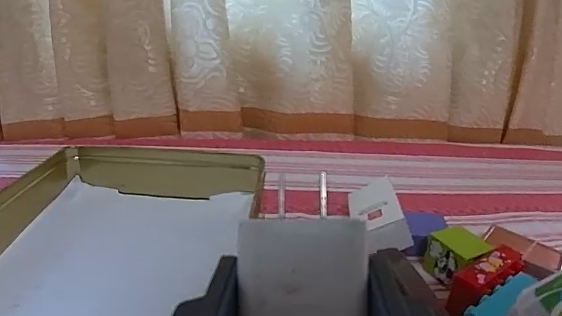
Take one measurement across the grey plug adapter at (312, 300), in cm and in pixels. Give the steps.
Real size ≈ 3.4 cm
Endpoints: (239, 299), (365, 301)
Size in pixels = √((365 - 239)² + (301 - 299)²) = 126 px
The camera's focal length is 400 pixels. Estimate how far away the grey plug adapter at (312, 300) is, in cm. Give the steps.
Depth = focal length · real size / size in pixels = 400 · 3.4 / 126 = 10.8 cm
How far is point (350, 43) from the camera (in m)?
0.514
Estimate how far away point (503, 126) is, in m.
0.594
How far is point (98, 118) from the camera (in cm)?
51.5
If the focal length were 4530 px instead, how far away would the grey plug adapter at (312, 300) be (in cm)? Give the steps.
Depth = focal length · real size / size in pixels = 4530 · 3.4 / 126 = 122.2 cm
